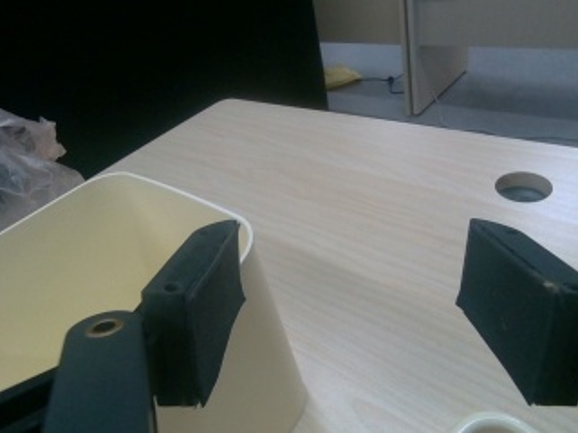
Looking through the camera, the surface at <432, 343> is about 10.6 inches away.
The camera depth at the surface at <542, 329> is 2.6 inches.
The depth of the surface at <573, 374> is 2.6 inches.
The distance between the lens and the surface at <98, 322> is 2.6 inches.
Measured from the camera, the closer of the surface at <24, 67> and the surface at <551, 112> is the surface at <24, 67>.
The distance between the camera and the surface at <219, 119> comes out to 26.3 inches.
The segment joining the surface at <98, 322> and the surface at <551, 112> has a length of 78.5 inches.
